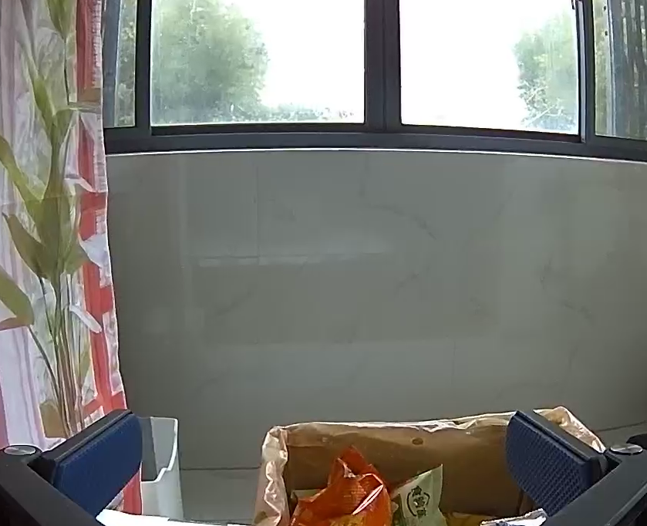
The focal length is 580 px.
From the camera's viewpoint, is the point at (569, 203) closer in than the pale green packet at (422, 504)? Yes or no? no
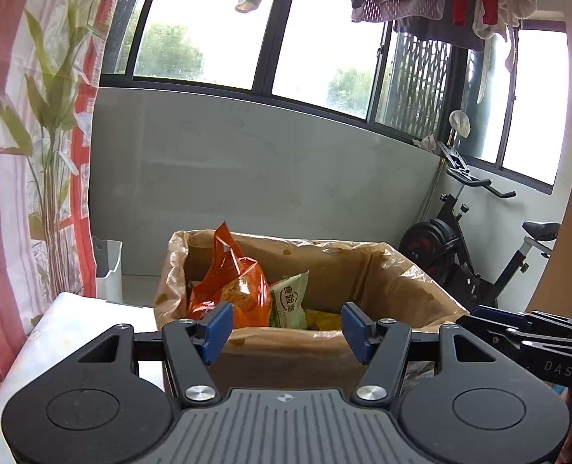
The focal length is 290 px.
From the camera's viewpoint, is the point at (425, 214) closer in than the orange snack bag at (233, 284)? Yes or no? no
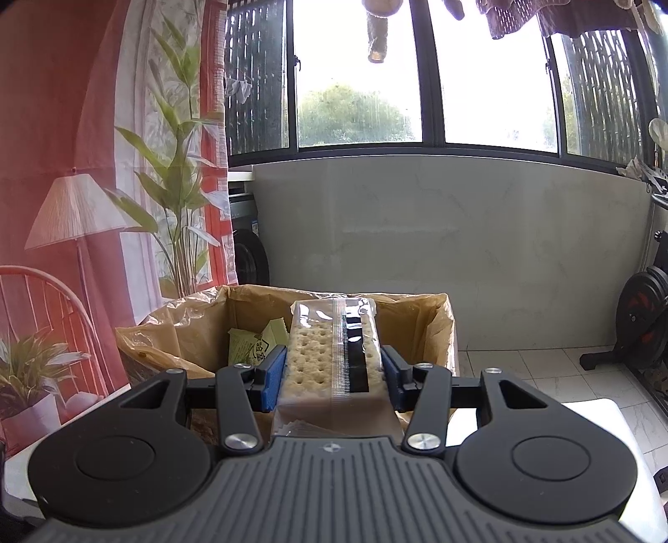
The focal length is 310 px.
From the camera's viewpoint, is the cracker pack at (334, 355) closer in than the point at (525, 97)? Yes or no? yes
